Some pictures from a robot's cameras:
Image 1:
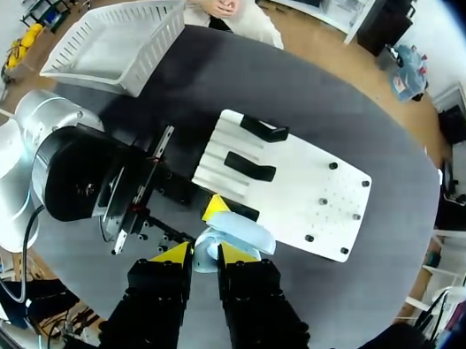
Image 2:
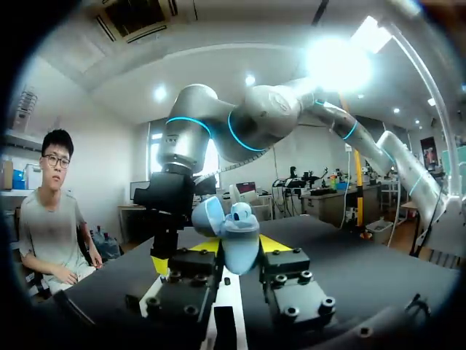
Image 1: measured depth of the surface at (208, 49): 312 millimetres
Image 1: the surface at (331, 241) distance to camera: 264 millimetres
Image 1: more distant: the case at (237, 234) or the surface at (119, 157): the surface at (119, 157)
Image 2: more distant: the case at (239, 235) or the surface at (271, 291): the case at (239, 235)
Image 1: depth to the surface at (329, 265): 265 millimetres
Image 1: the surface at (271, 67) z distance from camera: 309 millimetres
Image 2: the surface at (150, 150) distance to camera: 2886 millimetres
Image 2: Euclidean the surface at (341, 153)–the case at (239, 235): 3402 millimetres
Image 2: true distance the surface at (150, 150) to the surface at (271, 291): 3499 millimetres
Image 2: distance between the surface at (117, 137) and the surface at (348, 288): 3313 millimetres
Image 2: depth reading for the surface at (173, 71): 1544 millimetres
